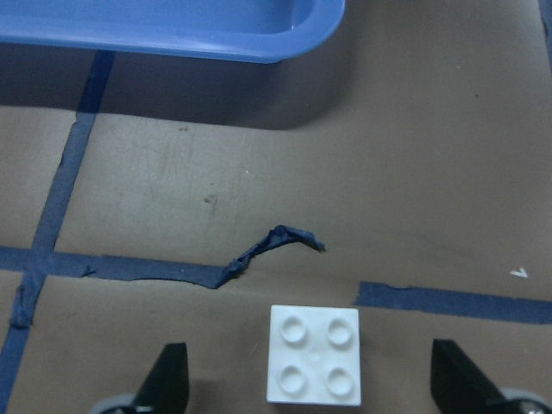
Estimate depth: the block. 140 millimeters
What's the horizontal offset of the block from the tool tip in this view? Right: 1 millimeter
